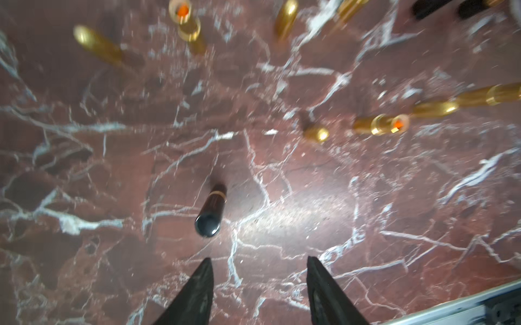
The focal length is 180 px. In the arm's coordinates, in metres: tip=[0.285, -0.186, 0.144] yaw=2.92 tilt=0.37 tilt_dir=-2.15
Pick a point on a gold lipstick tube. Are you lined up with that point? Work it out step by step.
Gold lipstick tube: pixel (382, 124)
Going straight down, the gripper lands at: (245, 192)
Gap right in the image ≈ 0.137 m
Gap up in the image ≈ 0.075 m
Image right, in the arm's axes = (cos(yaw), sin(yaw)) = (cos(2.92), sin(2.92)) = (-0.976, 0.220)
Image up, in the arm's axes = (-sin(yaw), cos(yaw)) = (-0.220, -0.976)
Move = gap right · image right + gap up · image up = 0.137 · (-0.976, 0.220) + 0.075 · (-0.220, -0.976) = (-0.150, -0.043) m
Goal = tip + move = (0.285, -0.186) + (-0.150, -0.043) = (0.135, -0.229) m
Length of the move = √((-0.150)² + (-0.043)²) = 0.156 m
Lined up (within 0.02 m)? 0.156 ≥ 0.02, so no
